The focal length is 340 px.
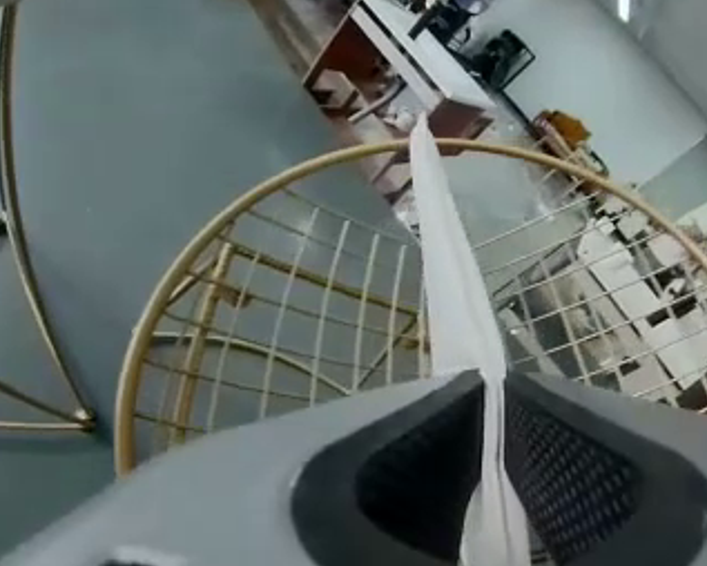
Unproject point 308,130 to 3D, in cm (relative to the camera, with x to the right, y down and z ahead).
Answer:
(-18.6, -53.8, 118.9)

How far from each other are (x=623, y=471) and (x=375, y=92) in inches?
62.15

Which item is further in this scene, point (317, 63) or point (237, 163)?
point (317, 63)

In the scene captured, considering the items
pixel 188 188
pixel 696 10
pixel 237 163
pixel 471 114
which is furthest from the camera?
pixel 696 10

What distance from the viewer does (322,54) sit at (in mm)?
1209

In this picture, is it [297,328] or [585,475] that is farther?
[297,328]

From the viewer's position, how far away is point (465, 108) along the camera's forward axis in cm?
105.8

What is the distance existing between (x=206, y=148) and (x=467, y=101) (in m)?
0.83

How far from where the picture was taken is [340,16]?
2674mm

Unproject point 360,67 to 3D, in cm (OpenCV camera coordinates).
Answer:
(-2.9, -93.8, 134.3)

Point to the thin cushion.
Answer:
(447, 257)

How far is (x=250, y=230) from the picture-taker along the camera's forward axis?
2.828 feet

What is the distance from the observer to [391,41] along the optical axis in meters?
0.99

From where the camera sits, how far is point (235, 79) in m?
1.10

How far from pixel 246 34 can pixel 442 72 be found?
0.91m

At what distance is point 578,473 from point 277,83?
57.64 inches

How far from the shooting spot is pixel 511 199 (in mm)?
2711

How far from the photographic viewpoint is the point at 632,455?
2.20 inches
